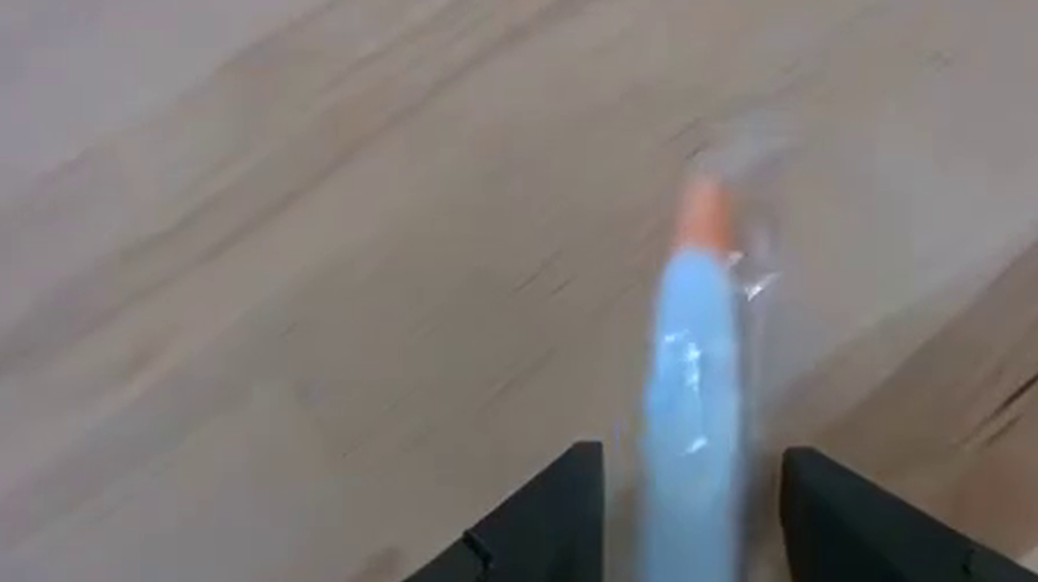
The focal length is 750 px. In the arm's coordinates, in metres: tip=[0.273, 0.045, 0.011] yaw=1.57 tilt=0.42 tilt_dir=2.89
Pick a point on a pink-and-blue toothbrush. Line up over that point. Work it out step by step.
Pink-and-blue toothbrush: at (689, 431)
Spot straight below the gripper: (686, 484)
Offset right in the image: about 0.001 m
Offset up in the image: about 0.008 m
Image right, in the arm's axes = (cos(yaw), sin(yaw)) = (cos(1.57), sin(1.57)) = (0.001, 1.000)
Image up, in the arm's axes = (-sin(yaw), cos(yaw)) = (-1.000, 0.001)
Move = offset right * image right + offset up * image up = 0.001 * (0.001, 1.000) + 0.008 * (-1.000, 0.001) = (-0.008, 0.001) m
Goal = tip + move = (0.273, 0.045) + (-0.008, 0.001) = (0.265, 0.046) m
Distance to move = sqrt((-0.008)^2 + 0.001^2) = 0.008 m
Lined up already (within 0.02 m)? 0.008 < 0.02, so yes
